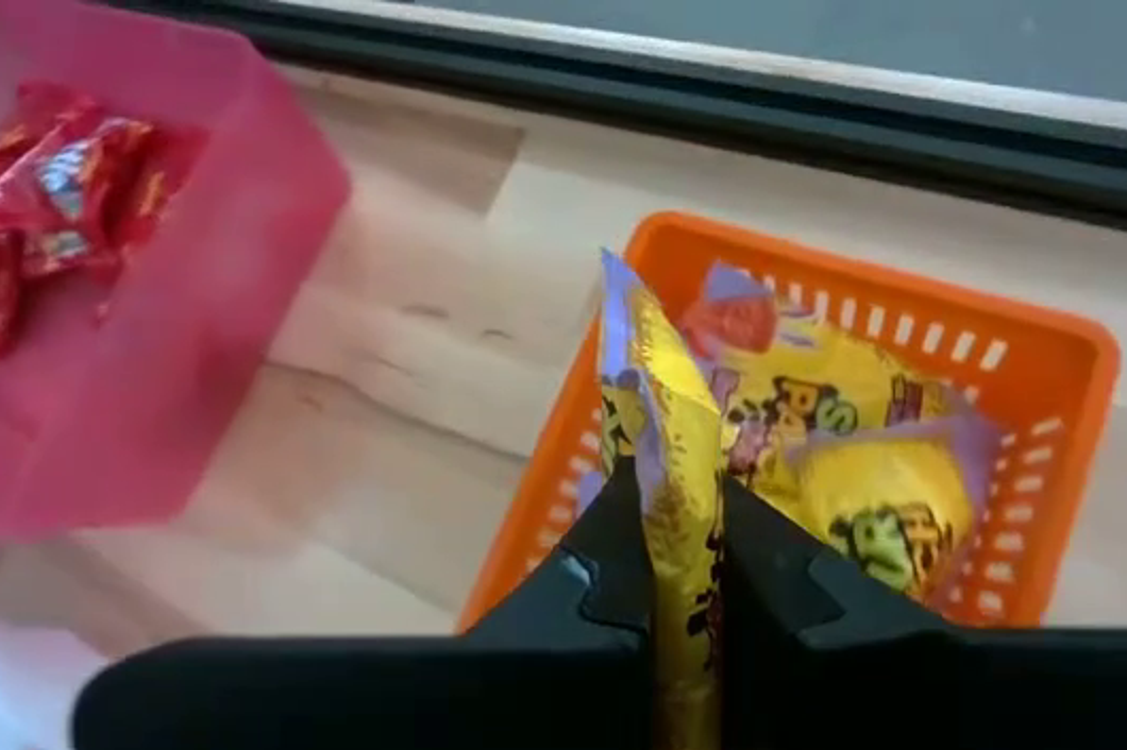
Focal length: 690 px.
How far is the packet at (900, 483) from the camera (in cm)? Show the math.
Physical size ≈ 4.1 cm
Edge pixels: (813, 440), (977, 522)
Size in pixels = √((977 - 813)² + (522 - 440)²) = 183 px
Distance from the camera = focal length · physical size / size in pixels = 690 · 4.1 / 183 = 15.5 cm
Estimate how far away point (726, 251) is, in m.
0.18
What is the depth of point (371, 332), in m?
0.27
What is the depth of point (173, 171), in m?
0.30
